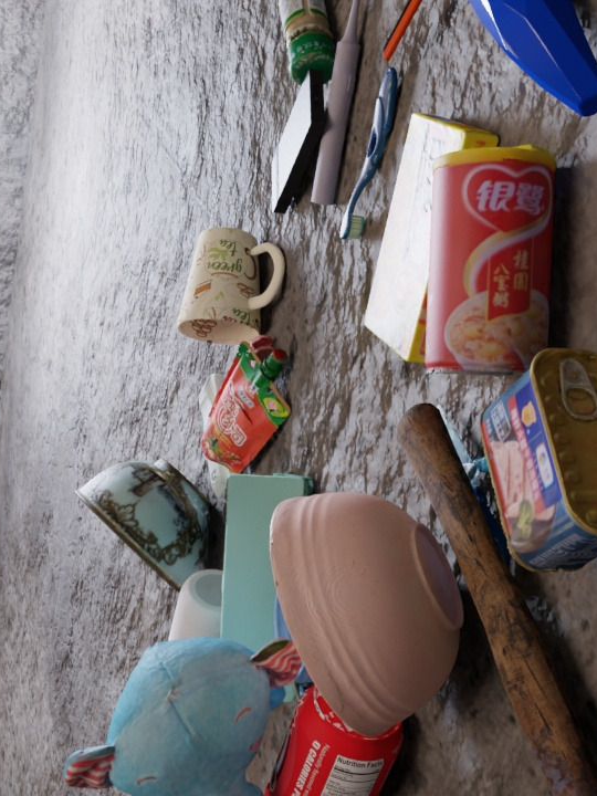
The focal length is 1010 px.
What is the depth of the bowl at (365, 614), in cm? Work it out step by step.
Endpoints: (365, 495), (365, 735)
Real size ≈ 14.6 cm
Size in the image = 735 - 495 = 240 px
Depth = focal length * real size / size in the image = 1010 * 14.6 / 240 = 61.4 cm
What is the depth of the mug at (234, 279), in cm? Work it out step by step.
Endpoints: (244, 230), (218, 344)
Real size ≈ 11.2 cm
Size in the image = sqrt((244 - 218)^2 + (344 - 230)^2) = 117 px
Depth = focal length * real size / size in the image = 1010 * 11.2 / 117 = 96.7 cm
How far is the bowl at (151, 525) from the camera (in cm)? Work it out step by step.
Endpoints: (100, 472), (200, 567)
Real size ≈ 14.9 cm
Size in the image = sqrt((200 - 100)^2 + (567 - 472)^2) = 138 px
Depth = focal length * real size / size in the image = 1010 * 14.9 / 138 = 109.1 cm
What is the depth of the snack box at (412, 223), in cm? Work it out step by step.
Endpoints: (458, 122), (384, 343)
Real size ≈ 15.5 cm
Size in the image = sqrt((458 - 384)^2 + (343 - 122)^2) = 233 px
Depth = focal length * real size / size in the image = 1010 * 15.5 / 233 = 67.2 cm
